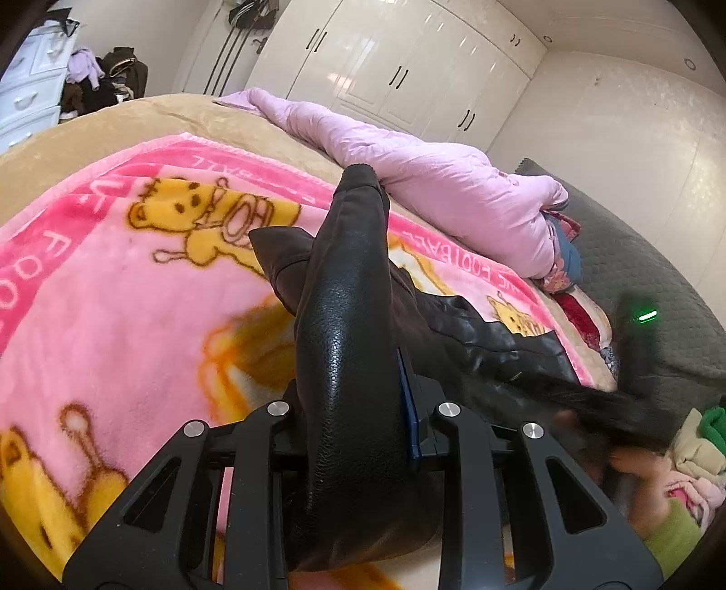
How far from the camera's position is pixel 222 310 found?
0.692ft

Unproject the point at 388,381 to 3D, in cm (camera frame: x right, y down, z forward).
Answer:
(0.8, 3.0, 8.7)

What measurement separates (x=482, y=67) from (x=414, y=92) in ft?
2.625

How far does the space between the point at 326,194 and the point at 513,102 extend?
2.928 m

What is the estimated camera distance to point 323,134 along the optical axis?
885 mm

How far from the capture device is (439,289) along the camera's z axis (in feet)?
1.478

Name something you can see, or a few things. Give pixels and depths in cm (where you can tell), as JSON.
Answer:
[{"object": "black leather jacket", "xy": [350, 327], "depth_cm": 9.0}, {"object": "pink quilt", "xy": [431, 182], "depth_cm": 75.4}, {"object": "plush pink blanket", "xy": [114, 295]}]

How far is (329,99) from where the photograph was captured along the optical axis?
200.1 cm

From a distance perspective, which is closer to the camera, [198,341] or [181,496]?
[181,496]

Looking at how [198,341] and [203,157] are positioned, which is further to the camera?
[203,157]

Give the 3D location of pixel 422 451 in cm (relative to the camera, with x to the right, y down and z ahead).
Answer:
(1.6, 4.4, 6.6)

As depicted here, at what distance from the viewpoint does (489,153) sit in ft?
8.024

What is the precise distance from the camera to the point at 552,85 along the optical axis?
1707 millimetres

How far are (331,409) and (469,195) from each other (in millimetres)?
783

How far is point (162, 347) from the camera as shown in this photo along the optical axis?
153mm

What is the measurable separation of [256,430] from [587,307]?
4.404 feet

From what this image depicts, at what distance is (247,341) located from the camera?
0.664 ft

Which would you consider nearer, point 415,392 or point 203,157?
point 415,392
